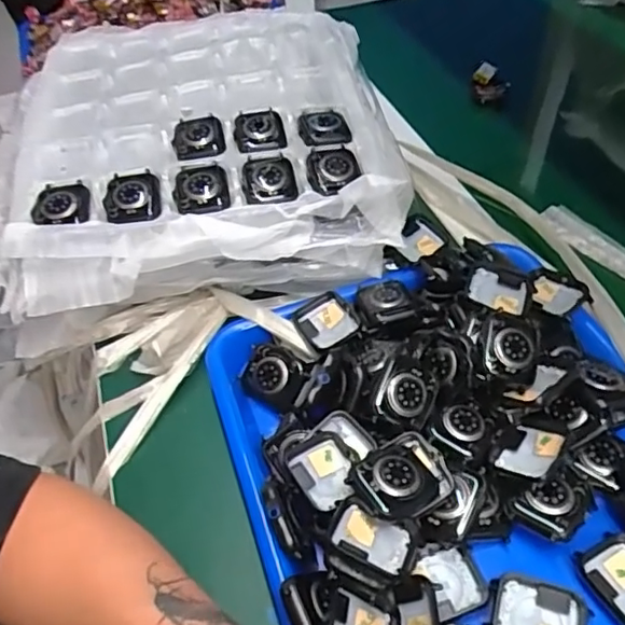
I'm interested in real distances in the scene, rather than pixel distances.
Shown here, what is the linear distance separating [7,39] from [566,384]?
3.762 feet

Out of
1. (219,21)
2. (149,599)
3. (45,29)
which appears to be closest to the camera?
(149,599)

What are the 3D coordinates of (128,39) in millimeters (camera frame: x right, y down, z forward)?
(-179, -266, 601)

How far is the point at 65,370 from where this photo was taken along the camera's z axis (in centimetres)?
66.4

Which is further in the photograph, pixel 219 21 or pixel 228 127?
pixel 219 21

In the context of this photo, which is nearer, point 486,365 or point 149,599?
point 149,599

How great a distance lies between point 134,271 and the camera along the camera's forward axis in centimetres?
40.7

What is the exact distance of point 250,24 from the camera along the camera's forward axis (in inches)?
23.30

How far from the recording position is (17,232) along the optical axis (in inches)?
16.50

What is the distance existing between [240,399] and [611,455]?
231mm

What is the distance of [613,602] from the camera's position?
0.309m

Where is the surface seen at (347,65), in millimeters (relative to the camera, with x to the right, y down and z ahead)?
(31, -220, 549)

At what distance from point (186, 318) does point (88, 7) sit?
1.739ft

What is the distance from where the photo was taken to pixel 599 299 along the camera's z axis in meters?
0.408

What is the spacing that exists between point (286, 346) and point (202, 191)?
0.417ft

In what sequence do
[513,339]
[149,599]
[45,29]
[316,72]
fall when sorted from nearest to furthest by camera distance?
[149,599], [513,339], [316,72], [45,29]

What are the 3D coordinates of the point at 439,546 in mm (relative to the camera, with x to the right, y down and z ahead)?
(69, 128, 335)

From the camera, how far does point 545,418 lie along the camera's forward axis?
0.364m

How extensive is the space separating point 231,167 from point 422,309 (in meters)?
0.174

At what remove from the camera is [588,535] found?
337mm

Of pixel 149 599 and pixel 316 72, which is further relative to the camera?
pixel 316 72

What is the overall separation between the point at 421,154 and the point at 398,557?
36.5 centimetres

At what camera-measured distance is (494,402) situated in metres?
0.375
